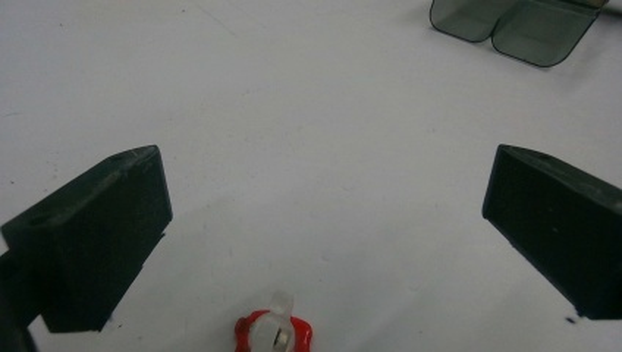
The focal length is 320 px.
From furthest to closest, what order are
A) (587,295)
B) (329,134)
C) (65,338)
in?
1. (329,134)
2. (65,338)
3. (587,295)

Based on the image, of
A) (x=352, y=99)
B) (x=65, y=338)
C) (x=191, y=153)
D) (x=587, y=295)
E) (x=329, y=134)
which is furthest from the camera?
(x=352, y=99)

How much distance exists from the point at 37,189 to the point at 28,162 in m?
0.021

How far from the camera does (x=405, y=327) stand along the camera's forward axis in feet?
0.381

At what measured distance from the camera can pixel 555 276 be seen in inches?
2.62

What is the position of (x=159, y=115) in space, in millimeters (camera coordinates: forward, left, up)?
(185, 89, 36)

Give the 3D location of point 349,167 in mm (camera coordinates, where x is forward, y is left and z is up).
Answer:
(169, -20, 4)

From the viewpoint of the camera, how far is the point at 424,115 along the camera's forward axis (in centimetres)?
20.8

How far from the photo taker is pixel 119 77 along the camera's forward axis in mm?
207

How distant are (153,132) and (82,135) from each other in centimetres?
3.5

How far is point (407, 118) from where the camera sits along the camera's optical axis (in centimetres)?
20.5

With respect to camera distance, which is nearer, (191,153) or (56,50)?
(191,153)

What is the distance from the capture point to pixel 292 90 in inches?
8.46

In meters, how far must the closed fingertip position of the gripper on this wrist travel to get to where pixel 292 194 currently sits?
0.050

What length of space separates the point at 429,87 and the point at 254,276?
0.611 ft

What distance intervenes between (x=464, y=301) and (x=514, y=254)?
0.038 m

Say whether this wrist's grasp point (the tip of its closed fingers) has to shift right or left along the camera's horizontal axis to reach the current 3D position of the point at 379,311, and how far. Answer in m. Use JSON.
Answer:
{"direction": "right", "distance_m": 0.021}

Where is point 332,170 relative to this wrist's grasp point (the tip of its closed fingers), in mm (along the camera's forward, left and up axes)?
(59, -6, -2)

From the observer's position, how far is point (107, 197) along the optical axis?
6.2 centimetres

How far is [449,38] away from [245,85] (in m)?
0.205

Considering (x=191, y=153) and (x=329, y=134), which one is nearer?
(x=191, y=153)

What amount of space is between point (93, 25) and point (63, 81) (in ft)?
0.272

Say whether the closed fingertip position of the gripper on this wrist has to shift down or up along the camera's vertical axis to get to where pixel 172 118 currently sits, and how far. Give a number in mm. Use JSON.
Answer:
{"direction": "up", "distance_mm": 29}

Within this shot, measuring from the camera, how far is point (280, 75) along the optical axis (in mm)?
226

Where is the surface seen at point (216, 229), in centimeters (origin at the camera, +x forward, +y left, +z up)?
(13.7, 4.1, -2.3)

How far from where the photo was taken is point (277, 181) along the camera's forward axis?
0.520ft

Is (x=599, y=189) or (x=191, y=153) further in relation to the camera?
(x=191, y=153)
